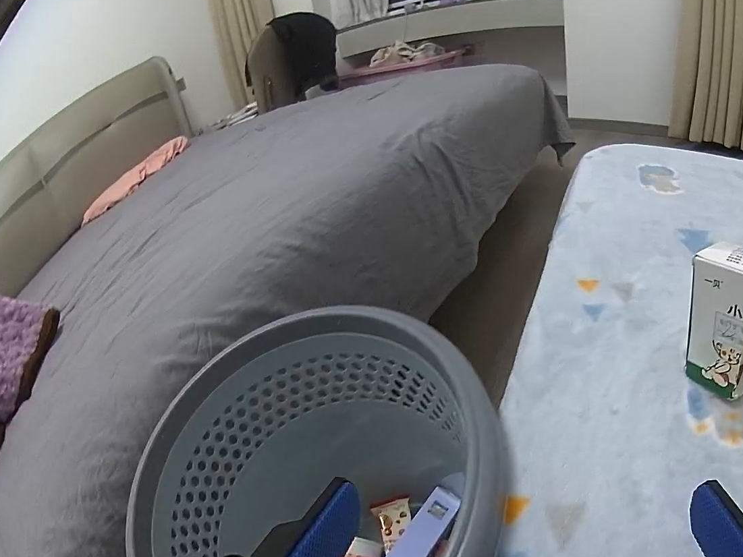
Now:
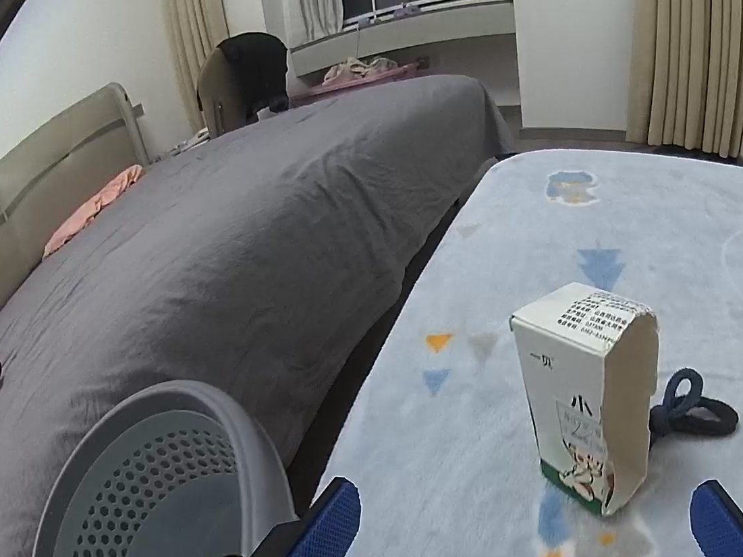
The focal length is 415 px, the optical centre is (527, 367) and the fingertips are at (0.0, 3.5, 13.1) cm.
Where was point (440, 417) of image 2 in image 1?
[604, 335]
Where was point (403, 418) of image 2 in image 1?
[575, 336]
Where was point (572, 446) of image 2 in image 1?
[719, 344]
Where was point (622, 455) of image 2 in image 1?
out of view
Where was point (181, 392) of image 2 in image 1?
[343, 314]
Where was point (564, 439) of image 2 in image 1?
[714, 339]
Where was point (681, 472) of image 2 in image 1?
out of view
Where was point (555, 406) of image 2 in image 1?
[714, 315]
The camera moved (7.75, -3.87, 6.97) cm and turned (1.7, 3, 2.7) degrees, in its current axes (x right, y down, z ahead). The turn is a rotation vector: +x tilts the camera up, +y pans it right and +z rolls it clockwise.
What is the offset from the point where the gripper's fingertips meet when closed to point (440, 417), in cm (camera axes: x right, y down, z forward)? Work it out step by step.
In image 1: (604, 335)
Lens distortion: small
Without the rotation = (604, 335) rotated by (-1.7, -3, -2.7) degrees = (580, 345)
Parallax in x = 580 - 440 = 140 px
Pixels from centre = 580 - 527 = 53 px
Depth = (focal length * move right - pixels from centre * move ahead) / parallax = (415 * 7.75 - 53 * 6.97) / 140 = (3216.25 - 369.41) / 140 = 2846.84 / 140 = 20.3 cm
Right of the camera = (x - centre x) * depth / focal length = (440 - 527) * 20.3 / 415 = -4.3 cm
Down from the camera = (y - centre y) * depth / focal length = (417 - 367) * 20.3 / 415 = 2.4 cm
From the fingertips = (right, down, depth) - fingertips = (-4.3, 2.4, 20.3) - (0.0, 3.5, 13.1) = (-4.3, -1.1, 7.2) cm
Between the fingers? no
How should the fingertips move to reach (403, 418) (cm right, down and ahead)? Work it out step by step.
In image 1: (575, 336)
Lens distortion: small
Without the rotation = (575, 336) rotated by (-1.7, -3, -2.7) degrees = (552, 347)
Parallax in x = 552 - 403 = 149 px
Pixels from centre = 552 - 527 = 25 px
Depth = (focal length * move right - pixels from centre * move ahead) / parallax = (415 * 7.75 - 25 * 6.97) / 149 = (3216.25 - 174.25) / 149 = 3042 / 149 = 20.4 cm
Right of the camera: about -6.3 cm
Down from the camera: about 2.6 cm
From the fingertips = (right, down, depth) - fingertips = (-6.3, 2.6, 20.4) - (0.0, 3.5, 13.1) = (-6.3, -0.9, 7.3) cm
Between the fingers? no
